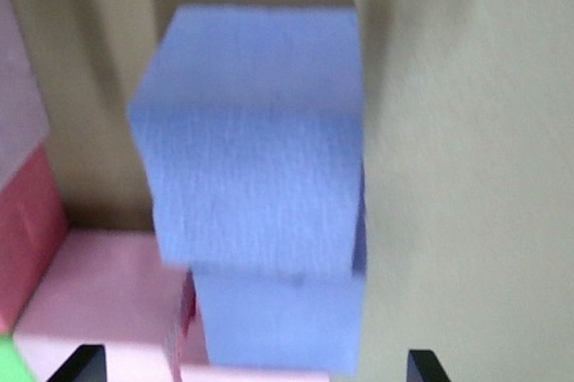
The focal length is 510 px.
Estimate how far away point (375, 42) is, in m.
0.17
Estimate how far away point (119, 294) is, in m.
0.22
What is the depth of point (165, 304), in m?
0.21
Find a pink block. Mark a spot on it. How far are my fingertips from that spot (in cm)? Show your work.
Where the fingertips would meet: at (257, 375), depth ≈ 16.4 cm
Pink block: at (108, 291), depth ≈ 21.8 cm
Forward = object depth - fingertip depth = 21.8 - 16.4 = 5.4 cm
Right of the fingertips ≈ -6.7 cm
Down from the fingertips ≈ -1.5 cm
Total distance = √(forward² + right² + down²) = √(5.4² + (-6.7)² + (-1.5)²) = 8.7 cm
